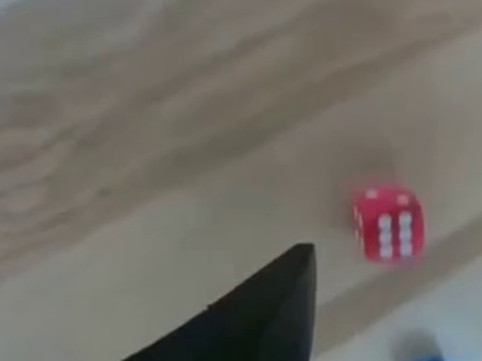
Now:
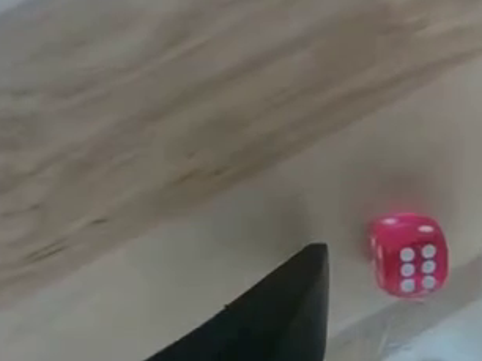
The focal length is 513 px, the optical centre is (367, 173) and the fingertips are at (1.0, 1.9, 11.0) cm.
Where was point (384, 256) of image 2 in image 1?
[364, 225]
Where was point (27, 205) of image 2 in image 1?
[40, 177]
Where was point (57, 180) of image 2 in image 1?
[66, 154]
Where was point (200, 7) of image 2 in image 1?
out of view
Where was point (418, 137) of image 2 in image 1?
[397, 116]
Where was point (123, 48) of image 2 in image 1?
[124, 34]
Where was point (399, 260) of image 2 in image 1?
[377, 228]
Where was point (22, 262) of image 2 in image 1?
[38, 229]
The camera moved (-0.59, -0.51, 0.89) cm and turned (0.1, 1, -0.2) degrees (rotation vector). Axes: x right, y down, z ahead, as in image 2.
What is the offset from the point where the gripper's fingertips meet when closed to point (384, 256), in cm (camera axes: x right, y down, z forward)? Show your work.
Same point in image 1: (364, 225)
Lens distortion: small
Corrected for the turn = (364, 225) rotated by (-0.1, -1, 0.2) degrees = (355, 226)
Parallax in y = 226 - 256 = -30 px
Pixels from centre = 226 - 173 = 53 px
Depth = (focal length · move down - pixels from centre · move ahead) / parallax = (513 · (-0.51) - 53 · 0.89) / (-30) = (-261.63 - 47.17) / (-30) = -308.8 / (-30) = 10.3 cm
Right of the camera = (x - centre x) · depth / focal length = (384 - 367) · 10.3 / 513 = 0.3 cm
Down from the camera = (y - centre y) · depth / focal length = (256 - 173) · 10.3 / 513 = 1.7 cm
Offset = (right, down, depth) - fingertips = (0.3, 1.7, 10.3) - (1.0, 1.9, 11.0) = (-0.7, -0.2, -0.7) cm
Would closing now pinch that exact spot? yes
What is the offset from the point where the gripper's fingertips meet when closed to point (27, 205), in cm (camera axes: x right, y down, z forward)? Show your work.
Same point in image 1: (40, 177)
Lens distortion: small
Corrected for the turn = (40, 177) rotated by (-0.1, -1, 0.2) degrees = (27, 177)
Parallax in y = 177 - 205 = -28 px
Pixels from centre = 177 - 173 = 4 px
Depth = (focal length · move down - pixels from centre · move ahead) / parallax = (513 · (-0.51) - 4 · 0.89) / (-28) = (-261.63 - 3.56) / (-28) = -265.19 / (-28) = 9.5 cm
Right of the camera = (x - centre x) · depth / focal length = (27 - 367) · 9.5 / 513 = -6.3 cm
Down from the camera = (y - centre y) · depth / focal length = (205 - 173) · 9.5 / 513 = 0.6 cm
Offset = (right, down, depth) - fingertips = (-6.3, 0.6, 9.5) - (1.0, 1.9, 11.0) = (-7.3, -1.3, -1.5) cm
Would closing now pinch that exact spot? no
